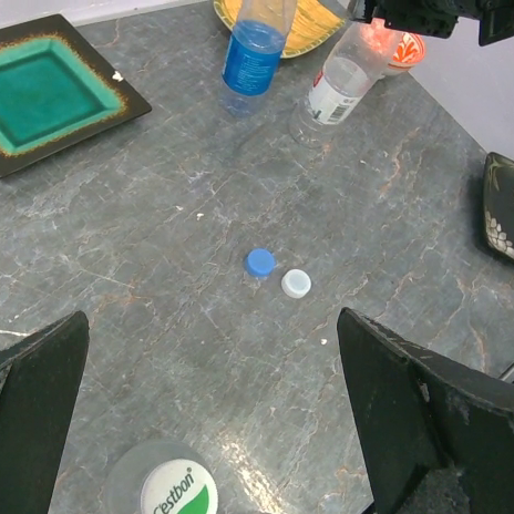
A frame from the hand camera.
Input: Does the blue cap at (259, 263) stretch wider than 58 millimeters?
Output: No
Input: Please tell me the depth of the white-capped bottle at (161, 487) as seen from the camera. In millimeters, please.
Output: 178
